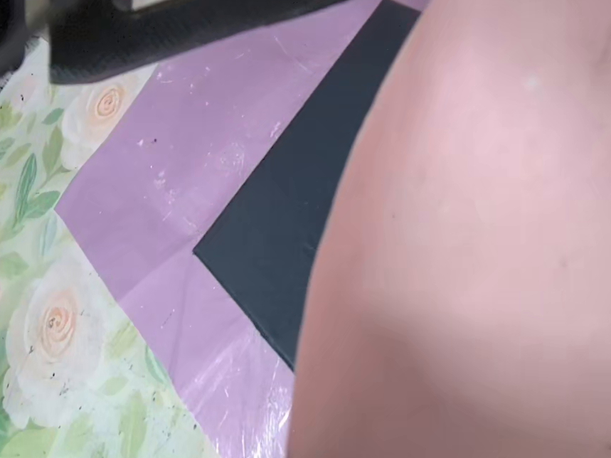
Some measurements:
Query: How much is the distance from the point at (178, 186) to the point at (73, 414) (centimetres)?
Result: 15.6 centimetres
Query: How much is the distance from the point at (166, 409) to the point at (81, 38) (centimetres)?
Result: 23.0 centimetres
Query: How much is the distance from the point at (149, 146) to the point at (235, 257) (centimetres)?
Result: 20.2 centimetres
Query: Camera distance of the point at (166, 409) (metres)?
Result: 0.278 metres
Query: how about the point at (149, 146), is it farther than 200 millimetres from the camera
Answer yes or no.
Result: Yes
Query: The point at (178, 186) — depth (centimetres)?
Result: 33.0 centimetres
